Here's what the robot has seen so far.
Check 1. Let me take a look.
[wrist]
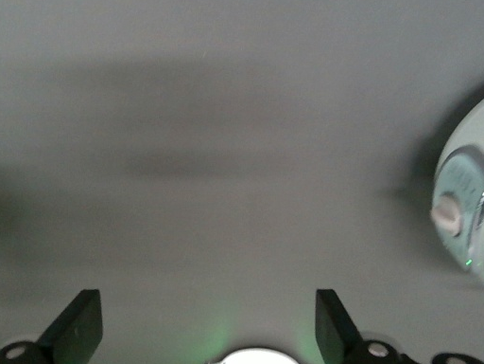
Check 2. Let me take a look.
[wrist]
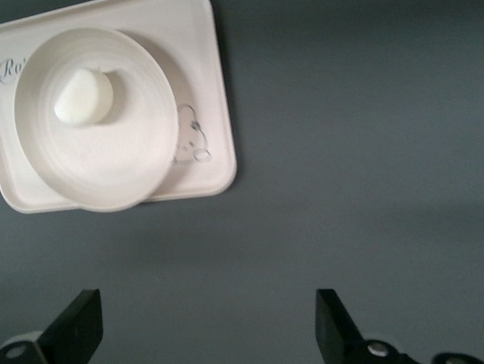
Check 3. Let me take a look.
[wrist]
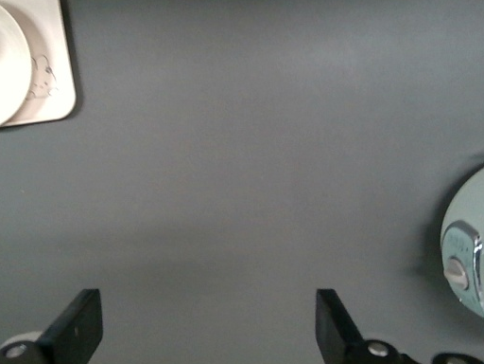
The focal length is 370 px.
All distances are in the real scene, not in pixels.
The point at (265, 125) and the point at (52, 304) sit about 46.4 cm from each other.
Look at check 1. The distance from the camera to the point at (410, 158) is 41.7 cm.
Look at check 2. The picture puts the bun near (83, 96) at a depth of 35.8 cm.
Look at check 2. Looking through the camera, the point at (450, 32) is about 33.5 cm away.
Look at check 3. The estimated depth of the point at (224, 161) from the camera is 55.0 cm.
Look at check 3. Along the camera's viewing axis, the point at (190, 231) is 57.3 cm out.
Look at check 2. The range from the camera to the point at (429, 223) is 38.0 cm.
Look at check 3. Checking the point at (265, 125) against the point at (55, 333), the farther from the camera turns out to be the point at (265, 125).
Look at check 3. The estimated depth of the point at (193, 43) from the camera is 52.1 cm.
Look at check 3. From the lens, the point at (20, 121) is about 54.9 cm away.
